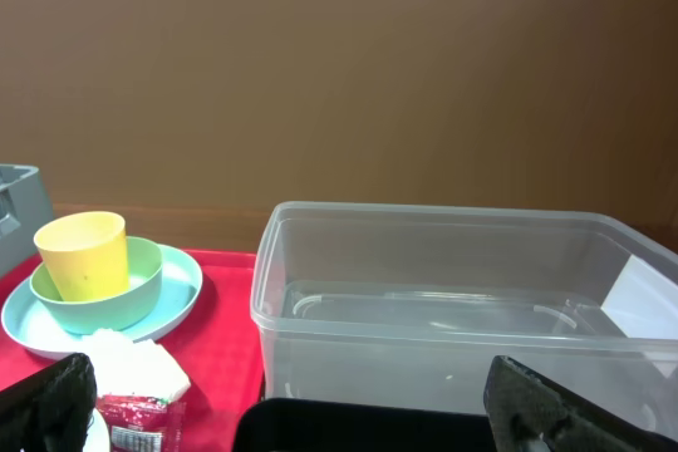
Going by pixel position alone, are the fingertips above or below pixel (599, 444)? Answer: above
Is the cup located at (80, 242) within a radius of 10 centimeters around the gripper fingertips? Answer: no
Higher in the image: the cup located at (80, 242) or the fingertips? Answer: the cup located at (80, 242)
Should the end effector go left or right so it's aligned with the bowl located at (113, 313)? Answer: left
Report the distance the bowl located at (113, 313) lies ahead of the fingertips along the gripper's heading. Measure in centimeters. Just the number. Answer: 21.2
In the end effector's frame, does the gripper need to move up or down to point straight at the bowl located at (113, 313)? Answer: down
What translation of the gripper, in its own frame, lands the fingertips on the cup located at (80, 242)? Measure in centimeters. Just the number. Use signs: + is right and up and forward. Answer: [-18.4, -9.0, 24.2]
